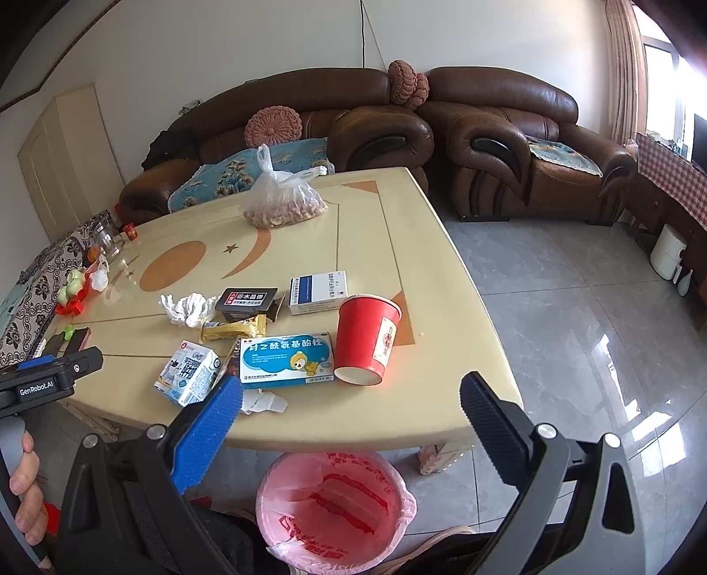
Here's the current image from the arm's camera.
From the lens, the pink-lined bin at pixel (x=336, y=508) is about 52.3 cm away.
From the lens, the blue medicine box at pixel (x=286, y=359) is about 29.6 cm away.
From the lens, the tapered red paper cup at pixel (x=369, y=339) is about 27.7 cm away.
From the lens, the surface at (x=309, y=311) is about 38.7 cm away.
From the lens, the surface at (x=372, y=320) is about 28.8 cm away.
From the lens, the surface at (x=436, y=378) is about 29.3 cm away.
